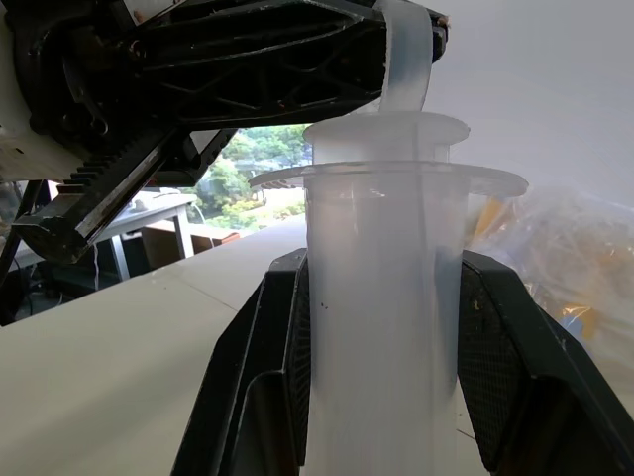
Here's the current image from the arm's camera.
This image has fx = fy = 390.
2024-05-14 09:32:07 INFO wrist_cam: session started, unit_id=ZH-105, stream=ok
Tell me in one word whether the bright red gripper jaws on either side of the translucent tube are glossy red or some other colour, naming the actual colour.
Black

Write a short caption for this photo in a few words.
Two robot grippers handling a large syringe

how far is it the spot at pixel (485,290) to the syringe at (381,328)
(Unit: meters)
0.021

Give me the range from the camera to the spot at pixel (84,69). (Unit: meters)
0.100

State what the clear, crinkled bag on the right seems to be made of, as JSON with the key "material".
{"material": "plastic"}

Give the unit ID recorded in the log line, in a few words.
ZH-105

